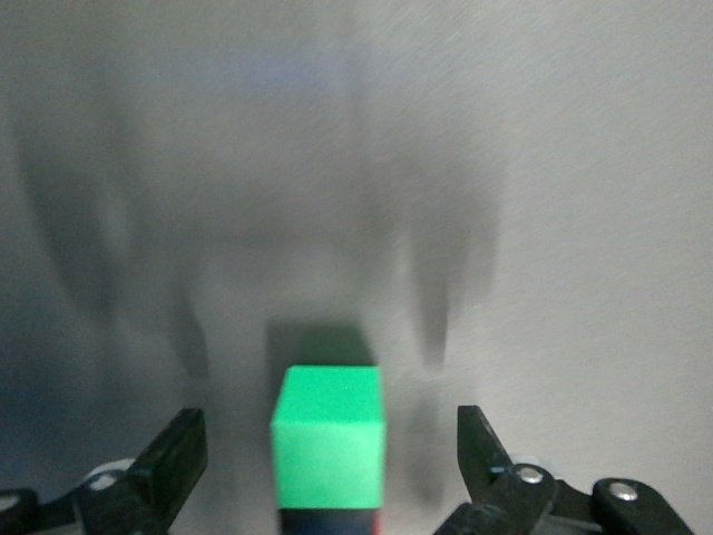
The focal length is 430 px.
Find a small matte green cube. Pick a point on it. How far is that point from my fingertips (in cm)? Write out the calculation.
Where the fingertips would meet: pixel (332, 435), depth ≈ 16.4 cm
Small matte green cube: pixel (328, 426), depth ≈ 13.4 cm
Ahead = object depth − fingertip depth = 13.4 − 16.4 = -3.0 cm
Right of the fingertips ≈ 0.0 cm
Down from the fingertips ≈ -1.4 cm
Distance = √(ahead² + right² + down²) = √((-3.0)² + 0.0² + (-1.4)²) = 3.3 cm
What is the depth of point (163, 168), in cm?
14.6
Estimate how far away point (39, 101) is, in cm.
13.8
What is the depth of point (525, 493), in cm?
9.8
